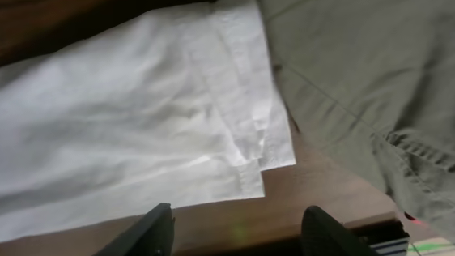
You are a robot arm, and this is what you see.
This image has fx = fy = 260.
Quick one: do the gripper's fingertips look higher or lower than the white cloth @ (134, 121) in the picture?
lower
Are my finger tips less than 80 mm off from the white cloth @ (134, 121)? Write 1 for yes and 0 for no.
0
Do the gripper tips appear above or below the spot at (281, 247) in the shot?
above
